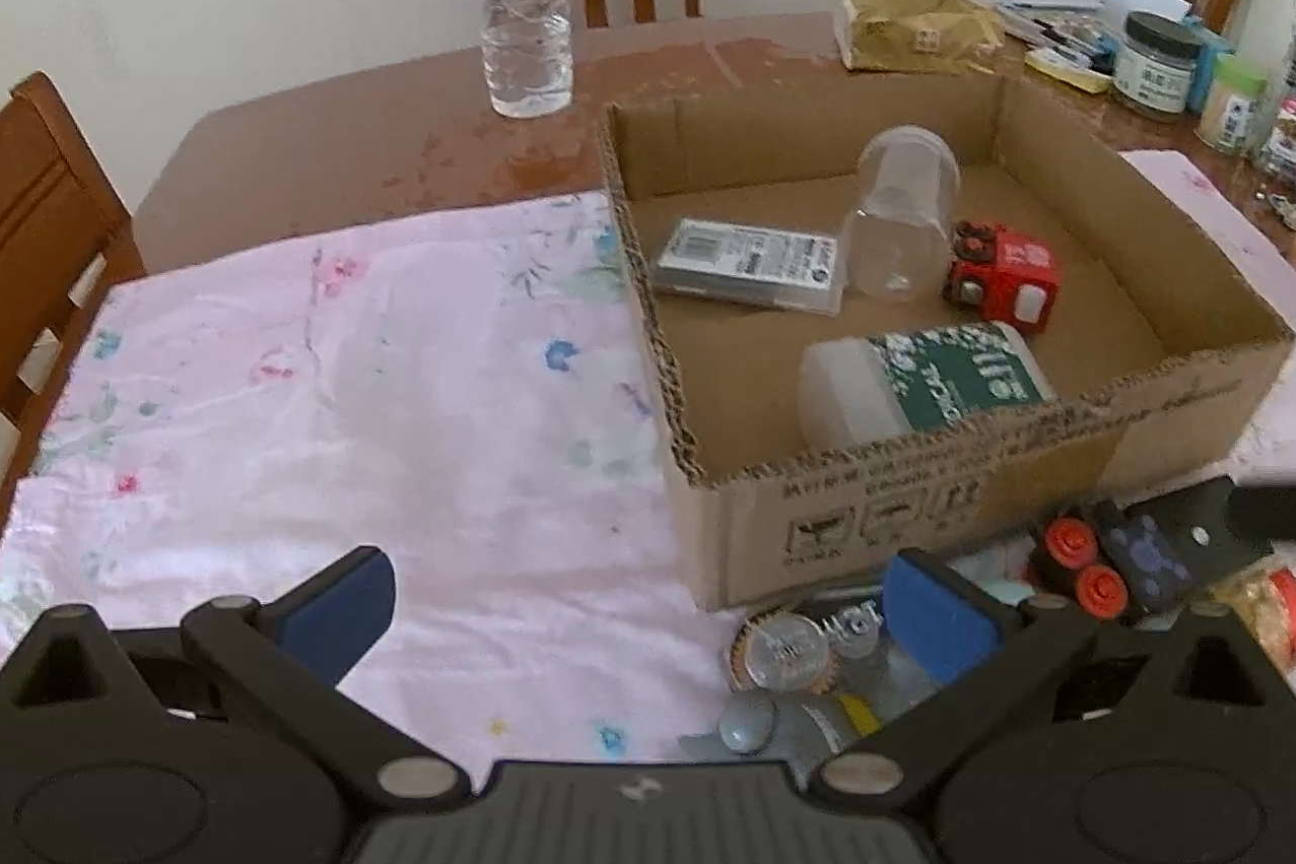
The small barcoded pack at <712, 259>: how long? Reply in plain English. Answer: At full length, the small barcoded pack at <712, 259> measures close to 3.3 in.
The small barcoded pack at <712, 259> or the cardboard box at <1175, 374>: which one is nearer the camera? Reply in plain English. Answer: Looking at the small barcoded pack at <712, 259> and the cardboard box at <1175, 374>, what sits nearer the lens is the cardboard box.
